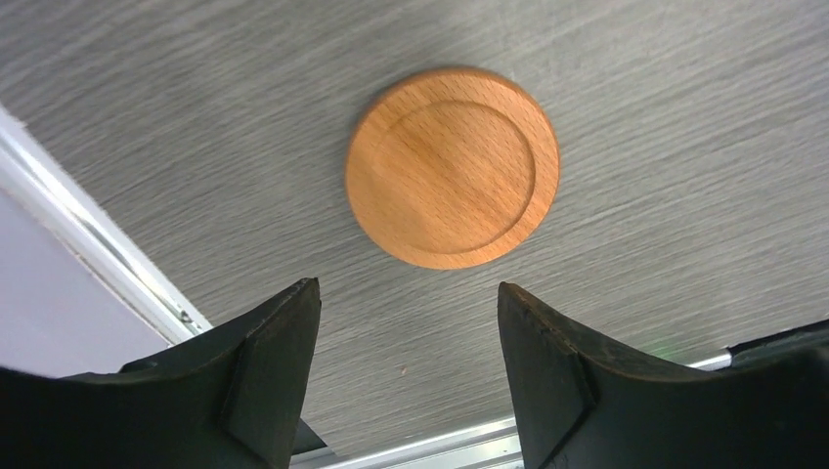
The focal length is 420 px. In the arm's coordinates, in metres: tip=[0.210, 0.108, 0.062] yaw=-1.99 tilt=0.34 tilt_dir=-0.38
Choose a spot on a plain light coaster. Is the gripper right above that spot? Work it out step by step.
Plain light coaster: at (454, 166)
Where the gripper would land: (410, 225)
Error right in the image ≈ 0.018 m
Error up in the image ≈ 0.028 m
Image right, in the arm's axes = (cos(yaw), sin(yaw)) = (cos(-1.99), sin(-1.99)) = (-0.407, -0.913)
Image up, in the arm's axes = (-sin(yaw), cos(yaw)) = (0.913, -0.407)
Move = error right * image right + error up * image up = 0.018 * (-0.407, -0.913) + 0.028 * (0.913, -0.407) = (0.018, -0.028) m
New position = tip + move = (0.210, 0.108) + (0.018, -0.028) = (0.228, 0.080) m
Distance to move = sqrt(0.018^2 + (-0.028)^2) = 0.033 m
Lined up (within 0.02 m)? 0.033 >= 0.02, so no
